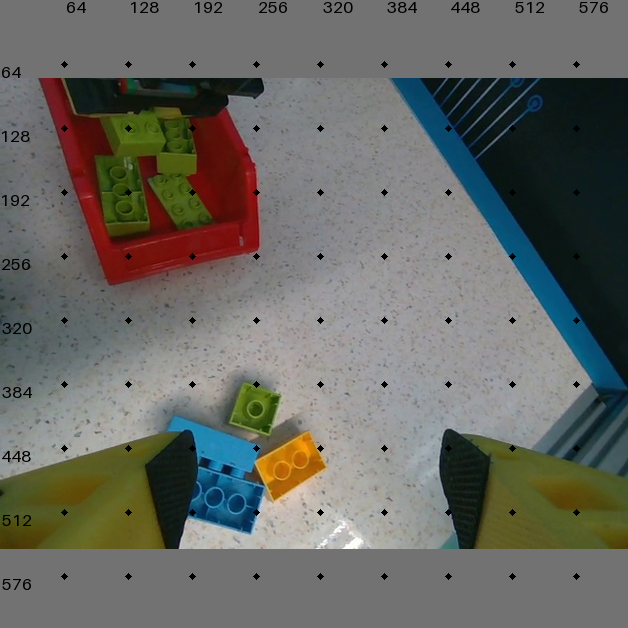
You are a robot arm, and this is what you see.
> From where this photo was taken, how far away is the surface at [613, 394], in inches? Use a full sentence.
From where the picture was taken, the surface at [613, 394] is about 18.8 inches away.
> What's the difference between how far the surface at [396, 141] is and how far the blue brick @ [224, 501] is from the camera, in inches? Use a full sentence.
The depth gap between the blue brick @ [224, 501] and the farther surface at [396, 141] is 8.3 inches.
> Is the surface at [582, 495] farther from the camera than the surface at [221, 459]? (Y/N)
N
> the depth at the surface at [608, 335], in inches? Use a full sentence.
The depth at the surface at [608, 335] is 18.8 inches.
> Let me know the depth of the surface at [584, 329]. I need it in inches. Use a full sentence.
The estimated depth of the surface at [584, 329] from the camera is 19.4 inches.
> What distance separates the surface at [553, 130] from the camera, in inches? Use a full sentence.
The surface at [553, 130] lies at roughly 17.4 inches from the camera.
